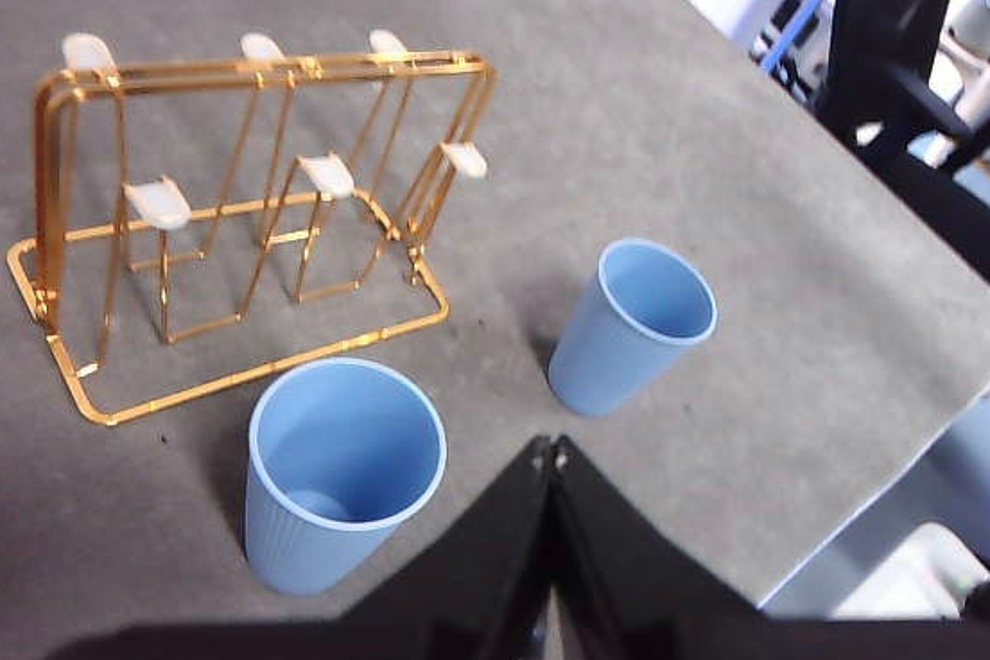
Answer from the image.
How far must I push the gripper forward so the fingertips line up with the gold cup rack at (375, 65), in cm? Close to 32.5 cm.
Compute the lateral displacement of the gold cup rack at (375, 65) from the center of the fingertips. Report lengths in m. Best guess: 0.090 m to the left.
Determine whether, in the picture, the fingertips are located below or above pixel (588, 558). In the picture, the fingertips are above pixel (588, 558).
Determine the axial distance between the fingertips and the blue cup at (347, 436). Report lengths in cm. About 24.1 cm.
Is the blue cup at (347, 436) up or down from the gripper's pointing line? Move down.
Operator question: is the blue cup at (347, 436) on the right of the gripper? No
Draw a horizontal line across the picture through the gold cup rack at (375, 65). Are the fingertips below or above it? The fingertips appear below the gold cup rack at (375, 65) in the picture.
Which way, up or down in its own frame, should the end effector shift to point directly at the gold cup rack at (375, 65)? Move the gripper up.
